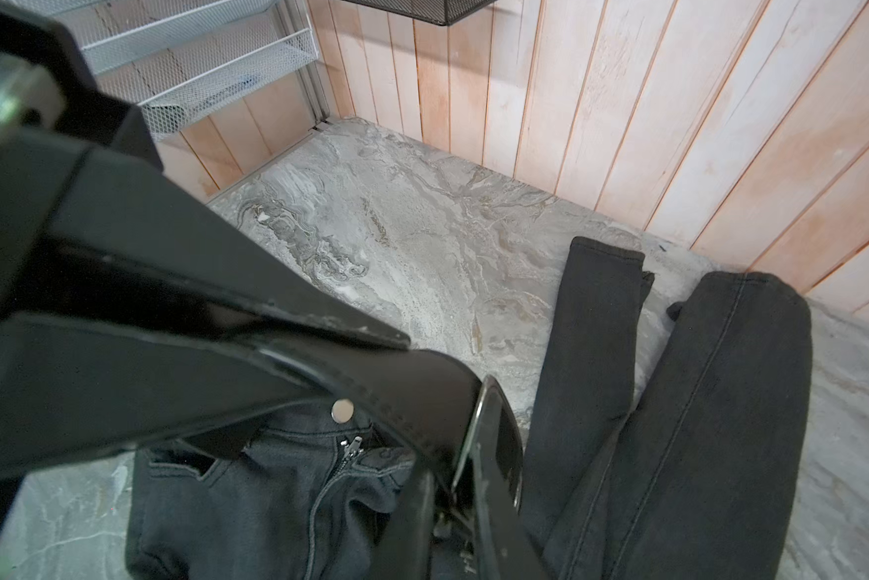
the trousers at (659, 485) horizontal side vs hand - right
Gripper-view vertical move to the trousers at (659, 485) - down
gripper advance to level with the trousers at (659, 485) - 132 millimetres
